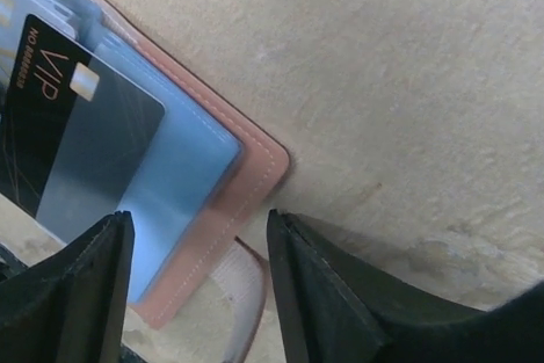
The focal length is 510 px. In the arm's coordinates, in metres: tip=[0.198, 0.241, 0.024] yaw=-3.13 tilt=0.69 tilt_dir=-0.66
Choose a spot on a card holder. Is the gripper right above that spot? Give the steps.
Card holder: pixel (259, 166)
Where the gripper would land: (215, 192)
Offset right in the picture ≈ 0.010 m
Offset up in the picture ≈ 0.009 m
Picture right, in the arm's axes = (cos(yaw), sin(yaw)) = (cos(-3.13), sin(-3.13)) = (-1.000, -0.012)
Picture up, in the arm's axes = (-sin(yaw), cos(yaw)) = (0.012, -1.000)
Move = offset right · picture right + offset up · picture up = 0.010 · (-1.000, -0.012) + 0.009 · (0.012, -1.000) = (-0.010, -0.009) m
New position = tip + move = (0.198, 0.241) + (-0.010, -0.009) = (0.188, 0.232) m
Distance to move = √((-0.010)² + (-0.009)²) = 0.013 m
Lined up (within 0.02 m)? 0.013 < 0.02, so yes
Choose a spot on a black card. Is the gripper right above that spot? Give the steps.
Black card: pixel (81, 118)
Where the gripper would land: (215, 192)
Offset right in the picture ≈ -0.048 m
Offset up in the picture ≈ 0.016 m
Picture right, in the arm's axes = (cos(yaw), sin(yaw)) = (cos(-3.13), sin(-3.13)) = (-1.000, -0.012)
Picture up, in the arm's axes = (-sin(yaw), cos(yaw)) = (0.012, -1.000)
Move = offset right · picture right + offset up · picture up = -0.048 · (-1.000, -0.012) + 0.016 · (0.012, -1.000) = (0.048, -0.015) m
New position = tip + move = (0.198, 0.241) + (0.048, -0.015) = (0.246, 0.226) m
Distance to move = √(0.048² + (-0.015)²) = 0.050 m
Lined up (within 0.02 m)? 0.050 ≥ 0.02, so no
